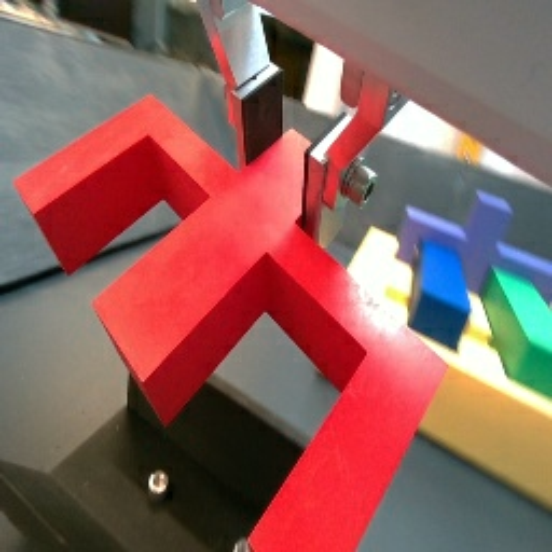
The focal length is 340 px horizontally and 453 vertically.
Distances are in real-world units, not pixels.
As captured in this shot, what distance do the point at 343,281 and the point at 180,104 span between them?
489 mm

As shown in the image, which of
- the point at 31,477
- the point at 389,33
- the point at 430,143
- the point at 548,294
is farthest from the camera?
the point at 430,143

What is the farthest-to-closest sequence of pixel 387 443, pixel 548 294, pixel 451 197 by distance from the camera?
1. pixel 451 197
2. pixel 548 294
3. pixel 387 443

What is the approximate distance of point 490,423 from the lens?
0.779 ft

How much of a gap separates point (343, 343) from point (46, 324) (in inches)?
9.47

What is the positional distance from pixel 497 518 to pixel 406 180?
38.2 cm

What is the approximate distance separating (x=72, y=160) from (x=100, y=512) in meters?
0.12

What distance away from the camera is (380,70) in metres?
0.07

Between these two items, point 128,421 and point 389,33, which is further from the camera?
point 128,421

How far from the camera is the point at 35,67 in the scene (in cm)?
34.3

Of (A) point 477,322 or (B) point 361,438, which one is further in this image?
(A) point 477,322

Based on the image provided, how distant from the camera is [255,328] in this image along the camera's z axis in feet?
1.04

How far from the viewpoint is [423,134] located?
585 mm

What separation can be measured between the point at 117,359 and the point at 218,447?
4.26 inches

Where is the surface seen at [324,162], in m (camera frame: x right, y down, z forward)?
(0.018, -0.028, 0.109)

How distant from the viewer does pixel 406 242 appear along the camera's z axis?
0.38 m

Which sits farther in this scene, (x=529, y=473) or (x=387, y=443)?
(x=529, y=473)

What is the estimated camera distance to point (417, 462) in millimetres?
240

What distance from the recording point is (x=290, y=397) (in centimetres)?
25.9

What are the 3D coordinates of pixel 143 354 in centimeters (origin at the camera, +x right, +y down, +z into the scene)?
(-3.8, 1.8, 10.0)

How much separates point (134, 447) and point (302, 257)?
5.26 inches

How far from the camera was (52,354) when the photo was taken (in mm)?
231

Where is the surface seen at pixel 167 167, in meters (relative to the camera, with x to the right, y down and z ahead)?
(-0.045, -0.036, 0.148)
